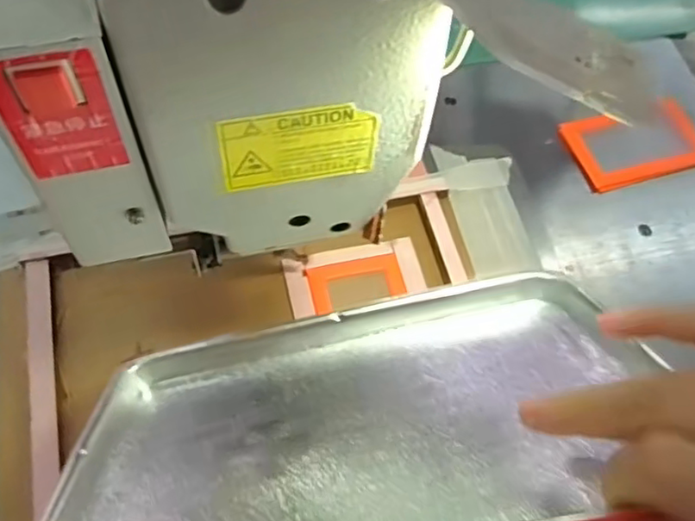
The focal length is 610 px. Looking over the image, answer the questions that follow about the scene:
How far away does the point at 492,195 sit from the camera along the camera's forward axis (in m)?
0.460

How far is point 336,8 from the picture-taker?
196 mm

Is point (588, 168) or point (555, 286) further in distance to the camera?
point (588, 168)

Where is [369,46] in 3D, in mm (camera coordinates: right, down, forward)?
(7, -71, 209)

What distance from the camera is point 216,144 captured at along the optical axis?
0.225m

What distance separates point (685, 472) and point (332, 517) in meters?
0.125

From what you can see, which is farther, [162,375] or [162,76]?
[162,375]

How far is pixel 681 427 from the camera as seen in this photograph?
18.4 cm

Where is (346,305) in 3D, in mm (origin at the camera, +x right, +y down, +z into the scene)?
(-1, 30, 405)

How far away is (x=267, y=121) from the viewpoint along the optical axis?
0.222 meters

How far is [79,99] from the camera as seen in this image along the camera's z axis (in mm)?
199

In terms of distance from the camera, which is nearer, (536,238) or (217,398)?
(217,398)

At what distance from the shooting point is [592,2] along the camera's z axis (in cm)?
57.8

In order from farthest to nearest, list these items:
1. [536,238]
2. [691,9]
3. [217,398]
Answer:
[691,9] > [536,238] > [217,398]

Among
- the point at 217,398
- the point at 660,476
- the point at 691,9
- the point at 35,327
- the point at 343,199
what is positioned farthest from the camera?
the point at 691,9

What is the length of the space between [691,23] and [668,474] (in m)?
0.528

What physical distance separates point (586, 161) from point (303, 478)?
0.343 m

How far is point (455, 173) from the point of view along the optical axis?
18.34 inches

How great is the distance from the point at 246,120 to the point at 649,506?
7.06 inches

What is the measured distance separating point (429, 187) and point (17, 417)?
1.016ft

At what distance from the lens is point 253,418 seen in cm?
30.6

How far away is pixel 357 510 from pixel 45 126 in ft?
0.592

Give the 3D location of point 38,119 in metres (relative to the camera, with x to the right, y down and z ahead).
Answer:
(-0.102, -0.047, 0.201)
